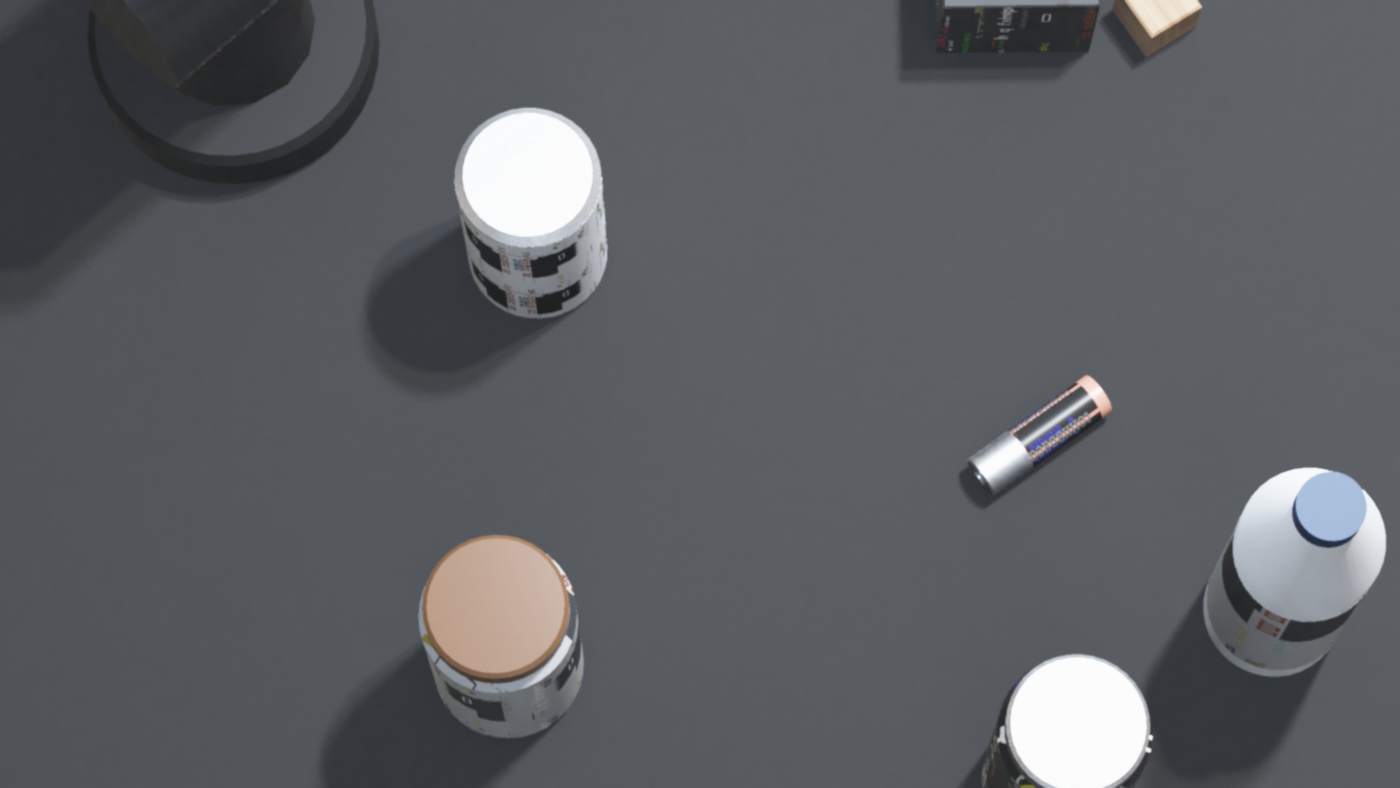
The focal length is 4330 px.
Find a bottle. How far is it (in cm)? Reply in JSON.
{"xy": [1293, 571], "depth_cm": 185.4}
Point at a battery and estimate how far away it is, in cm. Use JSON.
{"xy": [1039, 435], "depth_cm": 201.4}
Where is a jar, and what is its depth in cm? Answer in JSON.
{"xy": [1070, 728], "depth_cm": 186.1}
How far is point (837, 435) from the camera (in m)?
2.036
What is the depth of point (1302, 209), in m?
2.065
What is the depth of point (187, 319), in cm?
205.2
